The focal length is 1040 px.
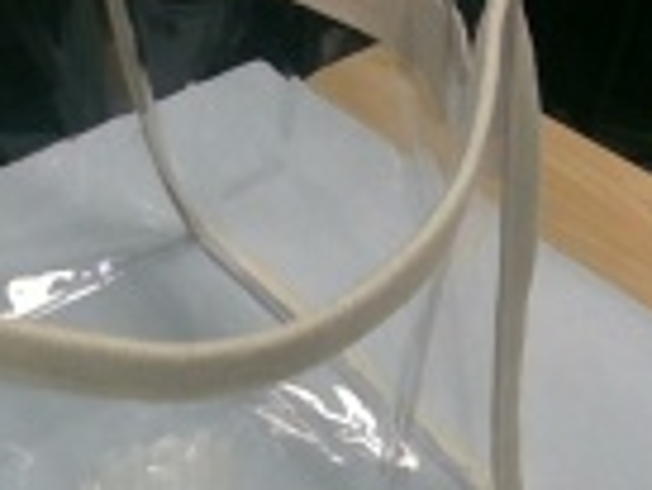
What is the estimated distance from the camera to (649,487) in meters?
0.371

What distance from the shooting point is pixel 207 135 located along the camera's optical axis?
55.8 cm

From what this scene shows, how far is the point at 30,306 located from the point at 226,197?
0.376 ft

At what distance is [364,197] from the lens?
1.690 feet

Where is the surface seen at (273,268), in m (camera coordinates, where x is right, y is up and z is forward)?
(-0.024, -0.012, 0.465)

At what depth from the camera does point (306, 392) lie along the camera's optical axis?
40.7cm

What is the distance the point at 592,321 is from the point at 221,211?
0.180 m

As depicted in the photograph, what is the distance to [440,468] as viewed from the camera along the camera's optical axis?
0.378 metres

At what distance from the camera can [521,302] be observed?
0.971 feet

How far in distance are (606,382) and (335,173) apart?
0.604 ft

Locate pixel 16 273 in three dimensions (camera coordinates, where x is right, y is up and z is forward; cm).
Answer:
(-14.0, -1.3, 46.5)

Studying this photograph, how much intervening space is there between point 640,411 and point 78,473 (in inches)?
8.48

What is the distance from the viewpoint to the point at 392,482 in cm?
37.3

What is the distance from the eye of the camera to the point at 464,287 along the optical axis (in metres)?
0.449

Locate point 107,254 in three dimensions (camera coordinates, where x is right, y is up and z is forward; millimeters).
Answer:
(-101, -5, 475)

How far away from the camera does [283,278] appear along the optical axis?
1.504ft

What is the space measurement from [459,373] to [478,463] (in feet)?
0.151

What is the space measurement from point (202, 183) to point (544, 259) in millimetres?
172
